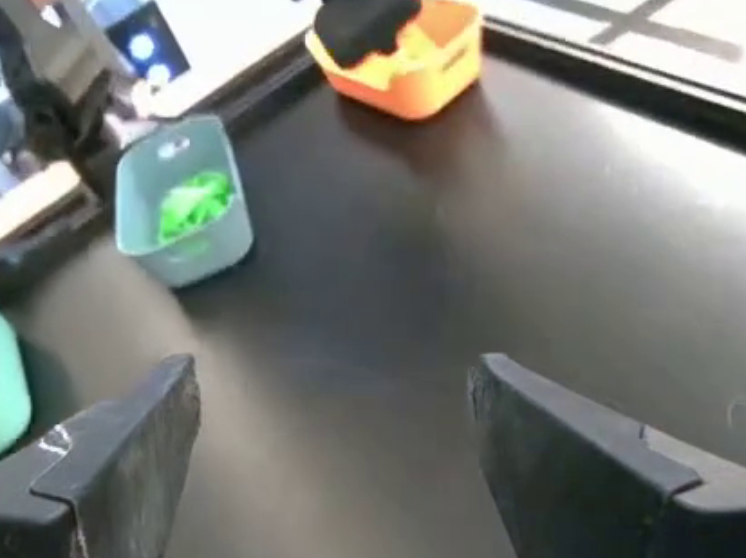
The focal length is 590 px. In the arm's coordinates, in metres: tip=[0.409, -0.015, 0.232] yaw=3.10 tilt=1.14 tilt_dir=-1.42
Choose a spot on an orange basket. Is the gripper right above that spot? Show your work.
Orange basket: at (412, 80)
Spot straight below the gripper: below the picture
Offset right in the picture ≈ 0.025 m
Offset up in the picture ≈ 0.398 m
Picture right, in the arm's axes = (cos(yaw), sin(yaw)) = (cos(3.10), sin(3.10)) = (-0.999, 0.042)
Picture up, in the arm's axes = (-sin(yaw), cos(yaw)) = (-0.042, -0.999)
Move = offset right * picture right + offset up * picture up = 0.025 * (-0.999, 0.042) + 0.398 * (-0.042, -0.999) = (-0.042, -0.397) m
Target = tip + move = (0.409, -0.015) + (-0.042, -0.397) = (0.367, -0.412) m
Length of the move = sqrt((-0.042)^2 + (-0.397)^2) = 0.399 m
Lined up (within 0.02 m)? 0.399 >= 0.02, so no
